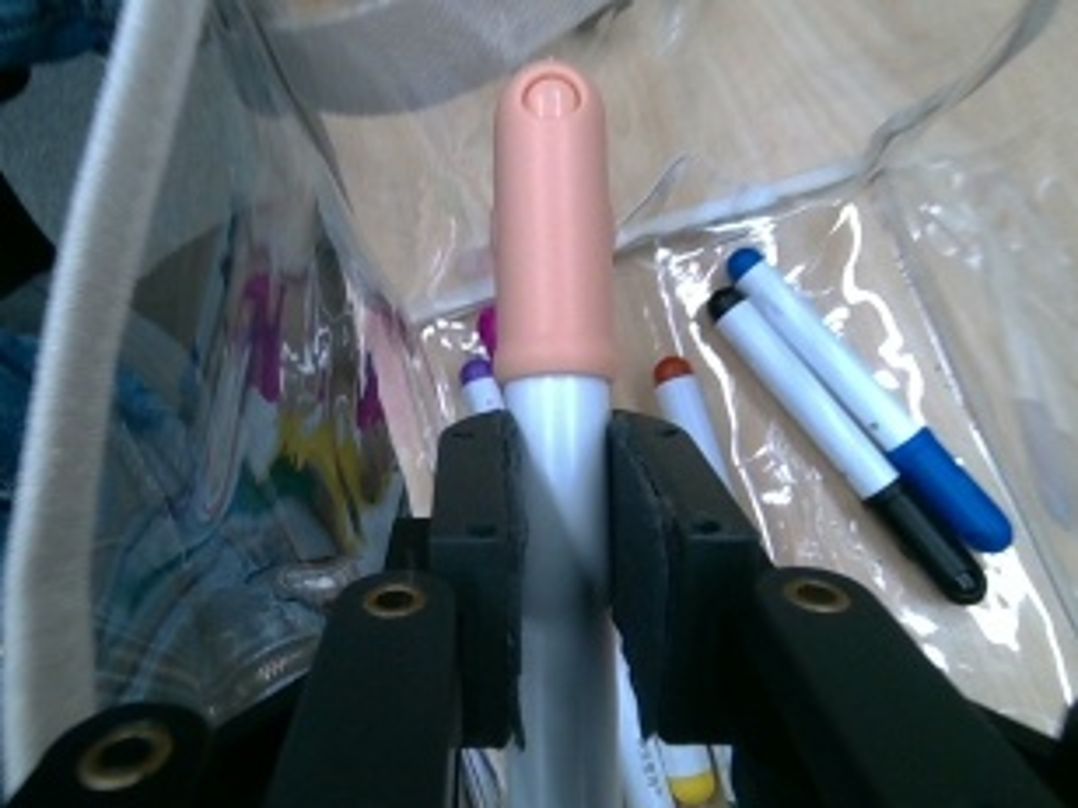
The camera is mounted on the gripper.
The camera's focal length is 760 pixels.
Query: I'm about to grab the peach cap near [554, 225]. How wide is it?
Result: About 0.7 inches.
Query: Say which is nearer to the lens: the peach cap near [554, 225] or the blue marker near [936, 477].
Result: The peach cap.
Query: What is the distance between the peach cap near [554, 225] and the blue marker near [936, 477], measured point to point?
Result: About 8.1 inches.
